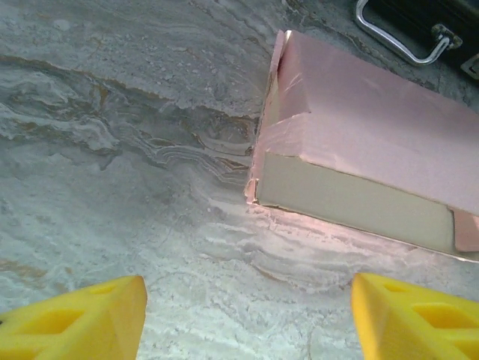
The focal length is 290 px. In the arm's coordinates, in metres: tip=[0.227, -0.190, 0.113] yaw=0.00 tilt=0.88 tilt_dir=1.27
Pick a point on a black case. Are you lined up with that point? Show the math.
Black case: pixel (415, 16)
Going straight down, the gripper lands at: (194, 295)
Gap right in the image: about 0.213 m
Gap up in the image: about 0.275 m
Image right, in the arm's axes = (cos(yaw), sin(yaw)) = (cos(0.00), sin(0.00)) = (1.000, 0.000)
Image up, in the arm's axes = (-sin(yaw), cos(yaw)) = (0.000, 1.000)
Move = gap right * image right + gap up * image up = 0.213 * (1.000, 0.000) + 0.275 * (0.000, 1.000) = (0.213, 0.275) m
Goal = tip + move = (0.227, -0.190) + (0.213, 0.275) = (0.440, 0.085) m
Distance to move = sqrt(0.213^2 + 0.275^2) = 0.348 m
Lined up (within 0.02 m)? 0.348 >= 0.02, so no
